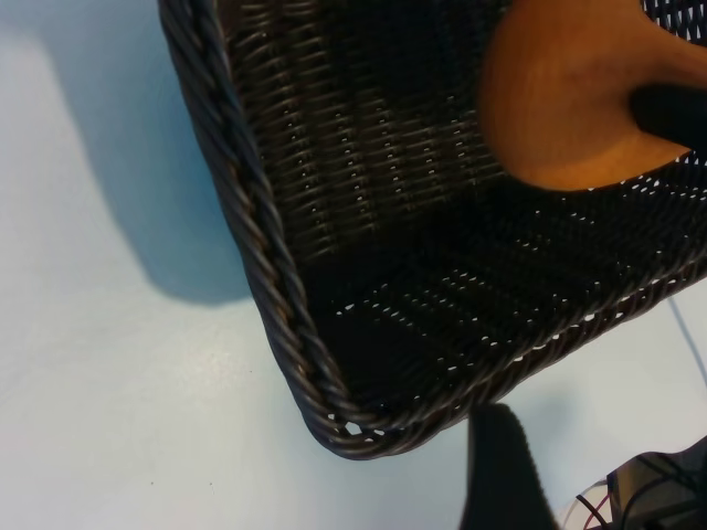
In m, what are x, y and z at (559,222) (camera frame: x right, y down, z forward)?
(0.097, -0.014, 0.277)

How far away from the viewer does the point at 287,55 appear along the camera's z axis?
0.22 metres

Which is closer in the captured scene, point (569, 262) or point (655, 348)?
point (569, 262)

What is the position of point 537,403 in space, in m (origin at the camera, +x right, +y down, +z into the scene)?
(0.112, 0.097, 0.363)

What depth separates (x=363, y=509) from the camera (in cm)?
30.6

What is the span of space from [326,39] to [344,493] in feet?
0.72

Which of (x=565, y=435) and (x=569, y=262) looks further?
(x=565, y=435)

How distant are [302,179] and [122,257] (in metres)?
0.07

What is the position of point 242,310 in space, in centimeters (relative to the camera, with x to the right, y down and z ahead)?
(-5.0, 2.6, 24.4)

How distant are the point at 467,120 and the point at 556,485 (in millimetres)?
265

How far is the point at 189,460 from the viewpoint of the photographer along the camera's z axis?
24.6cm

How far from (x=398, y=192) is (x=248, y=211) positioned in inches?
4.34

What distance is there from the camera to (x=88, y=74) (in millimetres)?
196

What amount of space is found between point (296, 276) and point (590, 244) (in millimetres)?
150

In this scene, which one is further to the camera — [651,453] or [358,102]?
[651,453]

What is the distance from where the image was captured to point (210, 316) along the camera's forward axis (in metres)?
0.24

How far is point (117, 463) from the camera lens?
0.753ft

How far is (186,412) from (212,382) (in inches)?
0.62

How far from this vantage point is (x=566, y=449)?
39.0 cm

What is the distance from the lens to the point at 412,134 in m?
0.26

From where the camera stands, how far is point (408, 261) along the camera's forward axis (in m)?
0.27
